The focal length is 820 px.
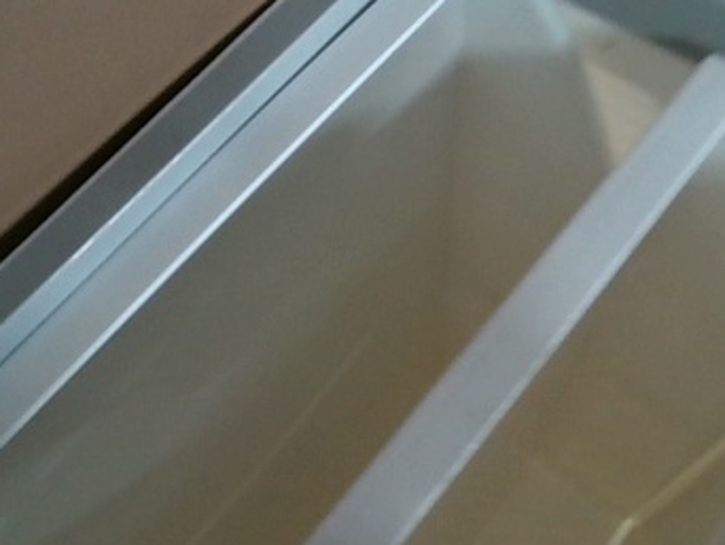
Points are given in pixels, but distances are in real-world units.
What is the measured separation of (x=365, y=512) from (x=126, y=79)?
0.093 meters

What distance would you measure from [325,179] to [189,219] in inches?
1.66

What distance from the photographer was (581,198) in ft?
0.777

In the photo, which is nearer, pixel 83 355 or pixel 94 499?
pixel 83 355

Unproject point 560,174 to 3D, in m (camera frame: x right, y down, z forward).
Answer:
(0.055, -0.027, 0.234)

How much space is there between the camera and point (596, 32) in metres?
0.193

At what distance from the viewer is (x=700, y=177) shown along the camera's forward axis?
204mm

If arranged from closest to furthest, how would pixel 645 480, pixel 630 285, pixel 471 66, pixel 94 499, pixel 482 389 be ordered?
1. pixel 482 389
2. pixel 94 499
3. pixel 471 66
4. pixel 630 285
5. pixel 645 480

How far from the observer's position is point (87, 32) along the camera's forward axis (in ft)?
0.473

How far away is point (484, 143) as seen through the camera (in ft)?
0.781

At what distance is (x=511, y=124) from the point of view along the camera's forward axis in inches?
8.93

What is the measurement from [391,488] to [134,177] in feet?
0.251

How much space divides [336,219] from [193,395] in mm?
58

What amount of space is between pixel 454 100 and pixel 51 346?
0.417 feet

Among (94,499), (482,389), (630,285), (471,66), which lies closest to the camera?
(482,389)

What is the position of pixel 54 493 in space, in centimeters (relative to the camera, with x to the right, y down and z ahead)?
(-6.7, 4.8, 17.3)

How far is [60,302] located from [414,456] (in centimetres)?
7.2

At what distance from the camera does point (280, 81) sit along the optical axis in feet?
0.569

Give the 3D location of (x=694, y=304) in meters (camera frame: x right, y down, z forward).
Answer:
(0.098, 0.010, 0.247)

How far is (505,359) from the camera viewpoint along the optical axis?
15.0 cm

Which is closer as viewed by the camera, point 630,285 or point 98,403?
point 98,403

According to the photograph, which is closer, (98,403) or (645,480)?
(98,403)

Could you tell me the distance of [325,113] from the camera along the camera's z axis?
6.88 inches
